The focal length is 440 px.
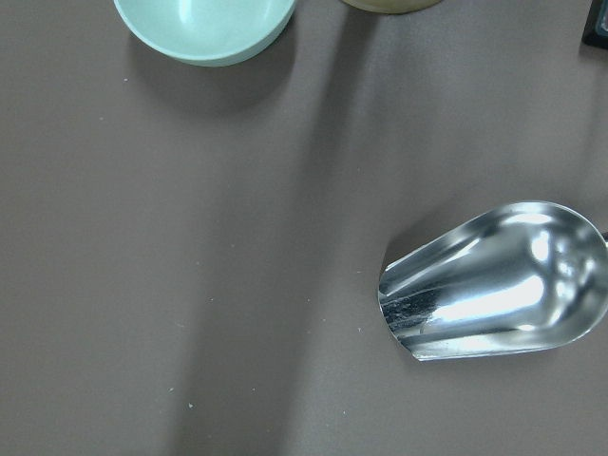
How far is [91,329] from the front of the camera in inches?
13.78

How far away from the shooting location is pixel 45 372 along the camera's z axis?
13.87 inches

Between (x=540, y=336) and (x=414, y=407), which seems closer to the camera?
(x=540, y=336)

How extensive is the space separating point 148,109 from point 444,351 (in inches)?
11.48

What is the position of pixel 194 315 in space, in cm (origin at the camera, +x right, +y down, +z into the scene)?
(-8.7, 7.0, 34.3)

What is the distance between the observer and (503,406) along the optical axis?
322 mm

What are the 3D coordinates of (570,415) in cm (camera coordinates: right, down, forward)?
(19.3, 13.7, 31.7)

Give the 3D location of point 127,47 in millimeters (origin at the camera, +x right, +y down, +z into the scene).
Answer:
(-143, -145, 354)

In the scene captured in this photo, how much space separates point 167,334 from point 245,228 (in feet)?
0.34

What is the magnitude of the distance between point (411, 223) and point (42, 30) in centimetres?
33.8

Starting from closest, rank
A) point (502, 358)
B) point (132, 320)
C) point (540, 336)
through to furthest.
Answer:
1. point (540, 336)
2. point (502, 358)
3. point (132, 320)

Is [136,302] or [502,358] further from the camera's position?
[136,302]

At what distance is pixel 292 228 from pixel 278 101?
0.327ft

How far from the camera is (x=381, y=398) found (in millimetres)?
330

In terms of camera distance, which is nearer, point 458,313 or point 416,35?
point 458,313

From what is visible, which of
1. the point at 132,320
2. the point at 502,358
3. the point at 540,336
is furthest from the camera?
the point at 132,320

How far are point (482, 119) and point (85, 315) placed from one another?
344mm

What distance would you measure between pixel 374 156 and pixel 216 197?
12.7cm

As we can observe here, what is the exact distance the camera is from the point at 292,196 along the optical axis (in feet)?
1.11

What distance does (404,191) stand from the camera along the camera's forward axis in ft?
1.09

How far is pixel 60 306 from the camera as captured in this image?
1.157 feet

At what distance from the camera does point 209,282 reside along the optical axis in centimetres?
34.3

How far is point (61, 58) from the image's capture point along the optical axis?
35.8 centimetres
